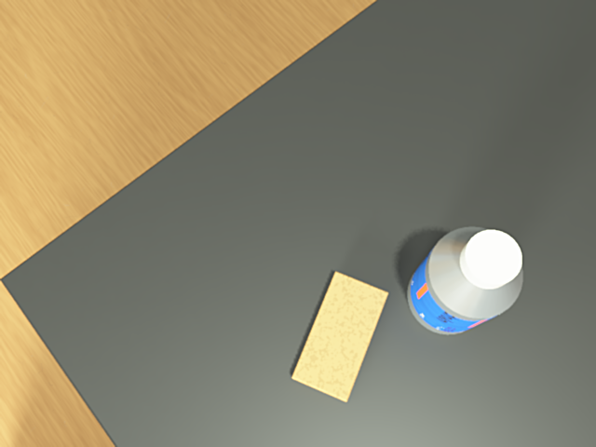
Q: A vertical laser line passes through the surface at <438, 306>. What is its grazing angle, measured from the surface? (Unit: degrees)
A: 0
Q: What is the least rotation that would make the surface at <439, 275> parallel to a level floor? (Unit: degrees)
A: 58
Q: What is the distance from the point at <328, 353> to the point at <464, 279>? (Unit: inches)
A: 5
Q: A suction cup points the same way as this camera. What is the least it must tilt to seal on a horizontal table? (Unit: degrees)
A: 17
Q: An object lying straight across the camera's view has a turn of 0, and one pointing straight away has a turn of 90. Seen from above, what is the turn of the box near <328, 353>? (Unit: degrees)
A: 67
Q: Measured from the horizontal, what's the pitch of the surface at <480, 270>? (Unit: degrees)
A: 0
